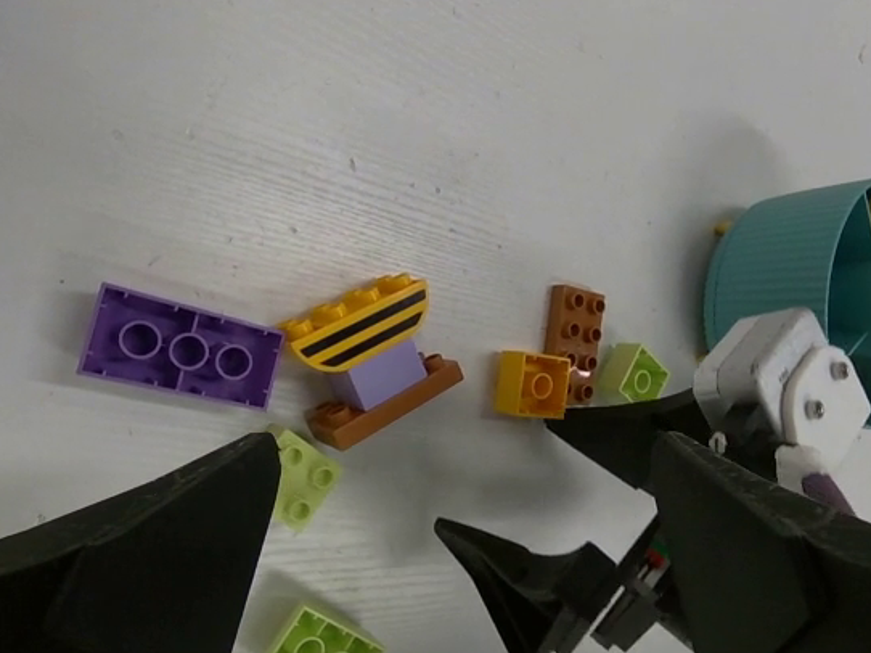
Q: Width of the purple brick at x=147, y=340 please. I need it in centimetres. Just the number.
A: 3.1
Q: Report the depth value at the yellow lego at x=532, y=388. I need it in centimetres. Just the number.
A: 31.4
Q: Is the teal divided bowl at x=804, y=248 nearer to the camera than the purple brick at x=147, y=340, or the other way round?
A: purple brick
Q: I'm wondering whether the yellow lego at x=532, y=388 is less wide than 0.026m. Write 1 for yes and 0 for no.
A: 0
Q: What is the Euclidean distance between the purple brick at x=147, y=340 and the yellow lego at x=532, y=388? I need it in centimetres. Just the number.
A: 17.2
